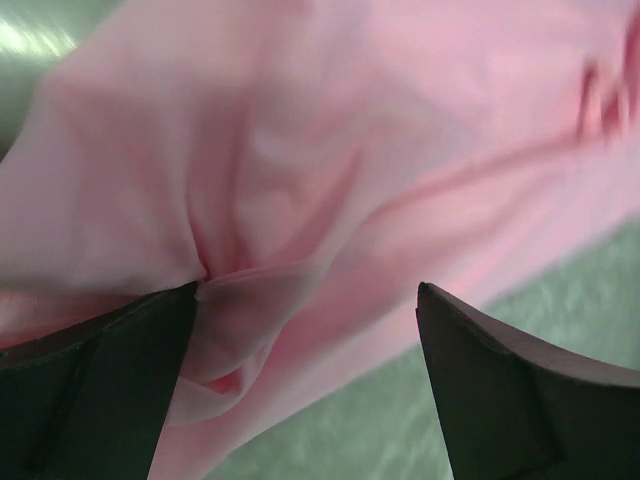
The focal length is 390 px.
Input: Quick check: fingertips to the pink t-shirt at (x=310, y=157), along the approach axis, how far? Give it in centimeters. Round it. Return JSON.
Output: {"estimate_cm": 5}
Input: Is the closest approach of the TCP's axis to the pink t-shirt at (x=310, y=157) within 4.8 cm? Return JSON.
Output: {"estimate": true}
